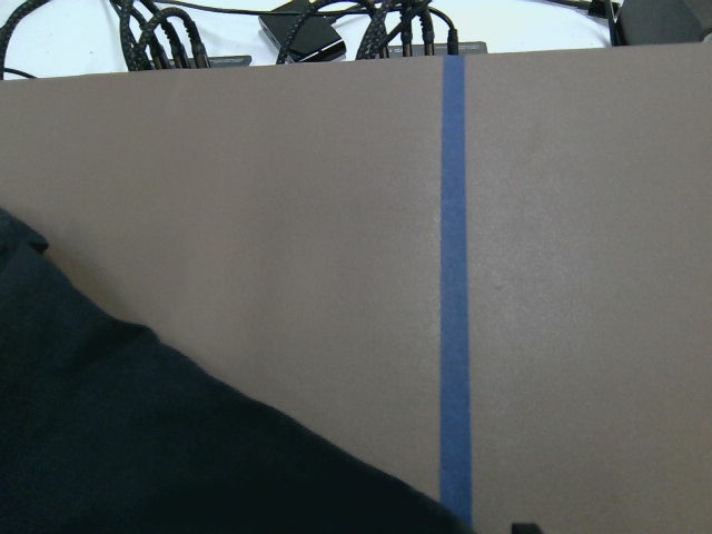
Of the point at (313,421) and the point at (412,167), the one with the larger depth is the point at (412,167).
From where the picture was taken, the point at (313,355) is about 0.19 metres away.
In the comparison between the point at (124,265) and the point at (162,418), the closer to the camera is the point at (162,418).
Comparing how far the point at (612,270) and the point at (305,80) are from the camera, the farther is the point at (305,80).
